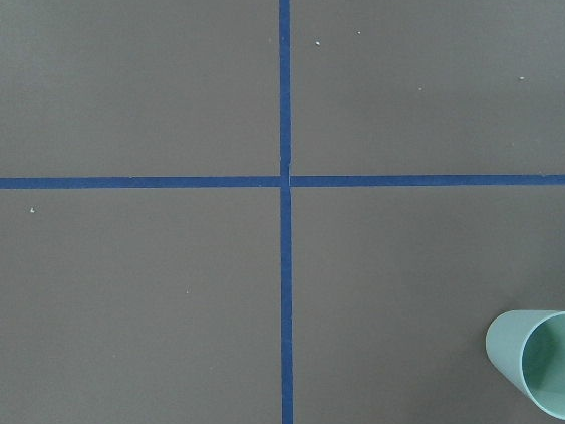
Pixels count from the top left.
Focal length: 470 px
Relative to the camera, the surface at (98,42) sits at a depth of 42.8 centimeters.
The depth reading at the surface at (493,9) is 42.9 centimeters.
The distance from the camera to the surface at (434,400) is 40.7 centimeters.
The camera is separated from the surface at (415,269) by 41.5 centimeters.
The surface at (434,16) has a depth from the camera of 42.9 centimeters.
